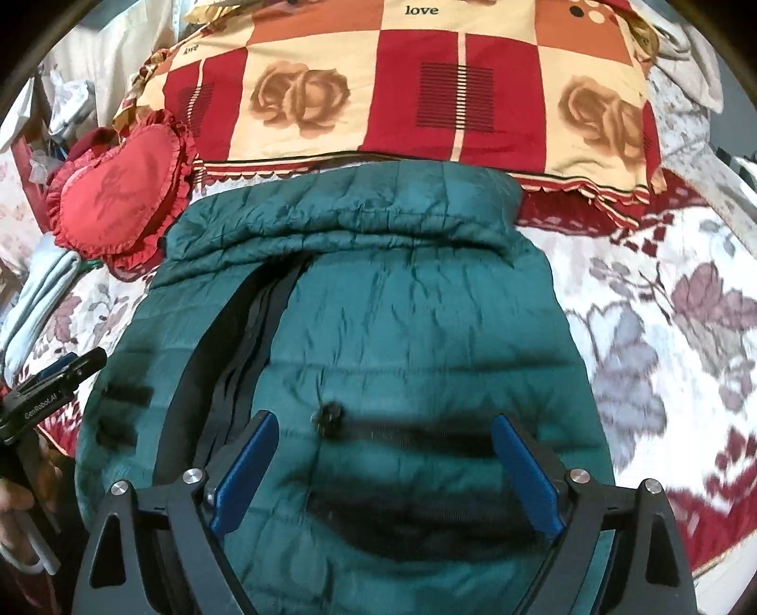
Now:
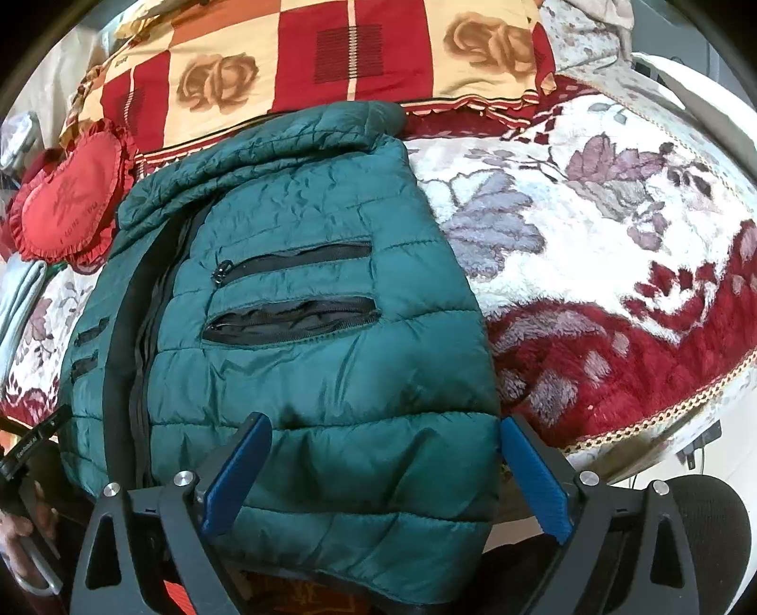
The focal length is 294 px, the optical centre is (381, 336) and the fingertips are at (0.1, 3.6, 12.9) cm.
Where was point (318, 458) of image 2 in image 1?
out of view
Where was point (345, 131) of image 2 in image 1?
[484, 224]
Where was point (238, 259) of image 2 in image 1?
[354, 409]
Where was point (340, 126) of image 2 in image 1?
[479, 216]
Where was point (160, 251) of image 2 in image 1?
[224, 332]
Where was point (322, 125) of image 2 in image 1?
[457, 208]
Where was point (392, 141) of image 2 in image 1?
[533, 250]
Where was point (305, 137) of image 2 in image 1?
[434, 220]
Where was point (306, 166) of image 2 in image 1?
[425, 254]
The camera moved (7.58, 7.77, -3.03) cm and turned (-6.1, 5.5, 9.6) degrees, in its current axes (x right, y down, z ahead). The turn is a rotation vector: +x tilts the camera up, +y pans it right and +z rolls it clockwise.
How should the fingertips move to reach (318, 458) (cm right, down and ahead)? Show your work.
Match in image 1: out of view, so can't triangulate
Depth by eye ≈ 11.6 cm
Right of the camera ≈ -2.7 cm
Down from the camera ≈ 5.2 cm
From the fingertips = (right, down, depth) − fingertips = (-2.7, 5.2, 11.6) − (0.1, 3.6, 12.9) = (-2.8, 1.6, -1.3) cm
If I closed now, would that point be between the fingertips? maybe
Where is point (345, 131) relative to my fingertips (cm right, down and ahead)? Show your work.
Match in image 1: (484, 224)
Lens distortion: too large to triangulate
Depth by eye ≈ 22.7 cm
Right of the camera ≈ -3.4 cm
Down from the camera ≈ -19.4 cm
From the fingertips = (right, down, depth) − fingertips = (-3.4, -19.4, 22.7) − (0.1, 3.6, 12.9) = (-3.5, -23.0, 9.8) cm
If I closed now, would that point be between the fingertips? no
